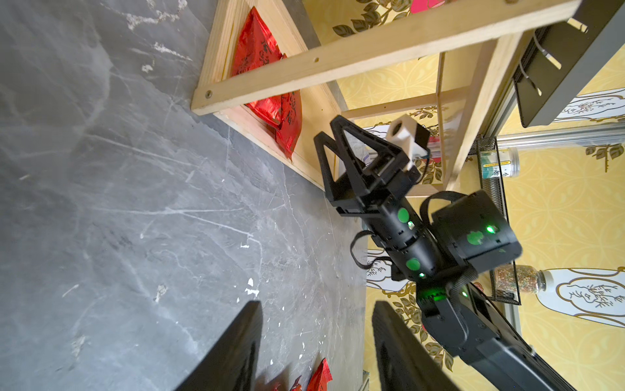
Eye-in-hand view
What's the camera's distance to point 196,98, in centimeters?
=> Looks like 18.2 centimetres.
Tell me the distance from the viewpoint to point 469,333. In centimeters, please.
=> 23.5 centimetres or so.
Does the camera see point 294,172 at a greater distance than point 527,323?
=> No
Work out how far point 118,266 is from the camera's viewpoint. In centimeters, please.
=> Roughly 13.6 centimetres.
